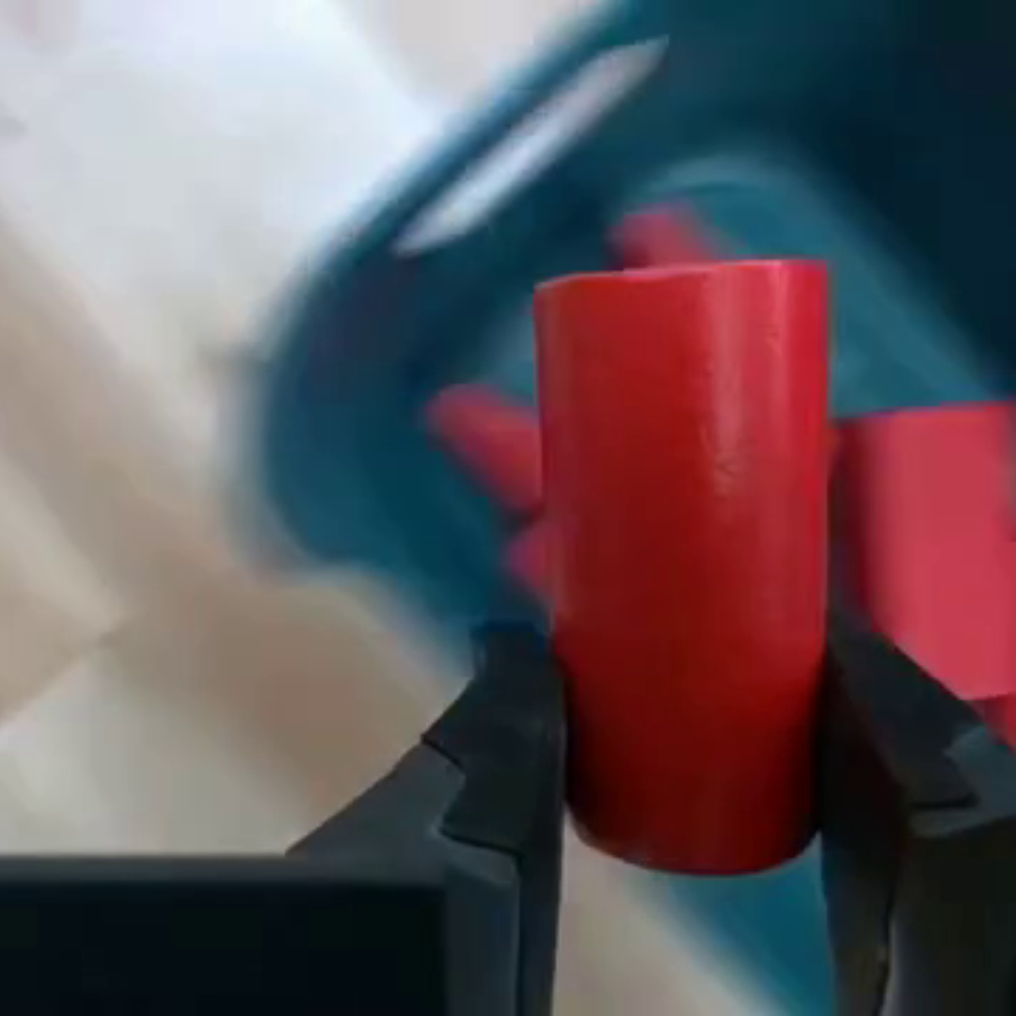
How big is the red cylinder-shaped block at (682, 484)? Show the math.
Real span ≈ 5.5 cm
Edge pixels: (682, 266), (682, 870)
Span in pixels = 870 - 266 = 604 px
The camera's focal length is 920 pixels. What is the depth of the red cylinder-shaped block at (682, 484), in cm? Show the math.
Distance from the camera = focal length × real span / span in pixels = 920 × 5.5 / 604 = 8.4 cm
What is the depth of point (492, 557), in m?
0.202
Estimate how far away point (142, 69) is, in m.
0.204
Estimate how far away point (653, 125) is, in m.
0.176
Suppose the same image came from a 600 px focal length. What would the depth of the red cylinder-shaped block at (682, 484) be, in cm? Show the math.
Distance from the camera = focal length × real span / span in pixels = 600 × 5.5 / 604 = 5.5 cm
